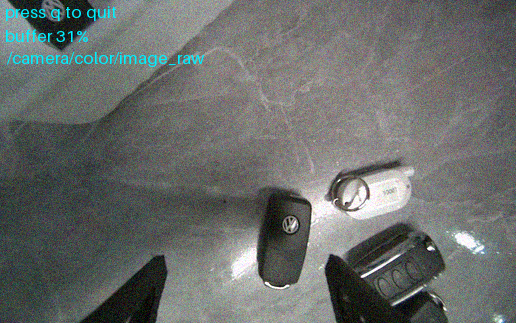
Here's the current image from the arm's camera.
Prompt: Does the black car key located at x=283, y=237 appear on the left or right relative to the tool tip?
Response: Right.

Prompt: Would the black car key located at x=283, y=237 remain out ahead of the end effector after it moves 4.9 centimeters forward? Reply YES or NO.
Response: NO.

